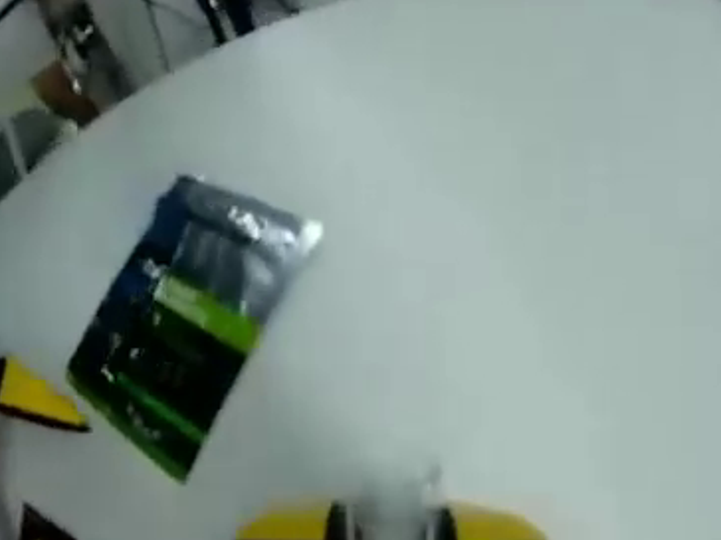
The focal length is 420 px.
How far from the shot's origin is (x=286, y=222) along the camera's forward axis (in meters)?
0.241

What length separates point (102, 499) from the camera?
18.2 centimetres

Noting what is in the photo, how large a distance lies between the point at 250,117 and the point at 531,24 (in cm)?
26.8

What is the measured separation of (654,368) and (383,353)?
148 millimetres

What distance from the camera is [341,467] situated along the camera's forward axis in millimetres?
178

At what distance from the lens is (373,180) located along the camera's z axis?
0.248 metres

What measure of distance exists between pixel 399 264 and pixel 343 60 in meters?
0.195

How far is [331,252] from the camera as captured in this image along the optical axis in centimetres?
23.0

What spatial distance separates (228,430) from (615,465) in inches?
7.75

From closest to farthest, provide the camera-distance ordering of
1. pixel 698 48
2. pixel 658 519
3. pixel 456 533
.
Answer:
1. pixel 456 533
2. pixel 658 519
3. pixel 698 48

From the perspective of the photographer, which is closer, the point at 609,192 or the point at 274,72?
the point at 609,192

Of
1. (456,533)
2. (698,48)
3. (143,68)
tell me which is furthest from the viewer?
(143,68)

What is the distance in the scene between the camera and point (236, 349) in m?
0.210

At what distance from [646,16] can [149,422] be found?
0.609m

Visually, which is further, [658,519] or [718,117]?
[718,117]

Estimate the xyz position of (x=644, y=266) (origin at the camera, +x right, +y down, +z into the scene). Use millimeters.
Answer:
(165, -8, 203)

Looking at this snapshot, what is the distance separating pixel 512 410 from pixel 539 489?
0.042m

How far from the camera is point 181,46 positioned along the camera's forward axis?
4.885 ft

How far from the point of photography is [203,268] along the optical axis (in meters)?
0.235

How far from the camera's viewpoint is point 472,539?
8.0 cm

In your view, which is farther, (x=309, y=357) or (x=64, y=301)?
(x=64, y=301)

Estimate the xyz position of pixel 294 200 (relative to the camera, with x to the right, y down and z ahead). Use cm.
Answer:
(-4.0, -4.3, 24.9)

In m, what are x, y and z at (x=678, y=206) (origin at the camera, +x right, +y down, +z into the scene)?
(0.211, -0.051, 0.218)
